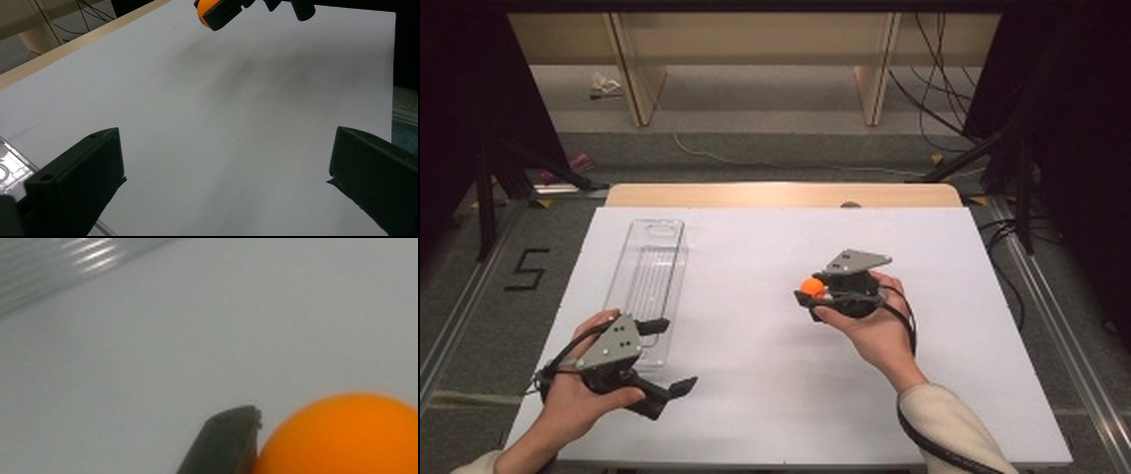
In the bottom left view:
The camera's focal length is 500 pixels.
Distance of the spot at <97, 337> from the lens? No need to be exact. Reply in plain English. I'd say 28 cm.
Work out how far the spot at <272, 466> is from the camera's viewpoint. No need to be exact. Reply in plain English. Looks like 8 cm.
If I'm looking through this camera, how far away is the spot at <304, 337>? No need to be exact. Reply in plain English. It's roughly 26 cm from the lens.
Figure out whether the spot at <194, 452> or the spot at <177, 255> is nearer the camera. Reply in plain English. Pretty sure it's the spot at <194, 452>.
